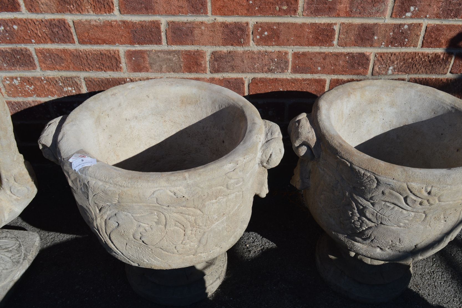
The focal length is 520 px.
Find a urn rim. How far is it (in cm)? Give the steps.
Position in the image: (174, 176)
Opposite edges: (57, 148), (263, 133)
Size in pixels = √((263 - 57)² + (148 - 133)²) = 207 px
Real size ≈ 42.1 cm
Distance = focal length · real size / size in pixels = 520 · 42.1 / 207 = 105.8 cm
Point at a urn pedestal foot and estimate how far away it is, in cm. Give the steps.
Position in the image: (179, 281)
Opposite edges: (132, 287), (225, 275)
Size in pixels = √((225 - 132)² + (287 - 275)²) = 94 px
Real size ≈ 23.1 cm
Distance = focal length · real size / size in pixels = 520 · 23.1 / 94 = 127.8 cm
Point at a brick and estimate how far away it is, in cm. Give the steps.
Position in the image: (117, 31)
Opposite edges: (76, 30), (160, 32)
Size in pixels = √((160 - 76)² + (32 - 30)²) = 84 px
Real size ≈ 21.3 cm
Distance = focal length · real size / size in pixels = 520 · 21.3 / 84 = 131.9 cm
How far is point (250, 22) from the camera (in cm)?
132.1
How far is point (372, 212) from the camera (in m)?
1.090
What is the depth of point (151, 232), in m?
1.046
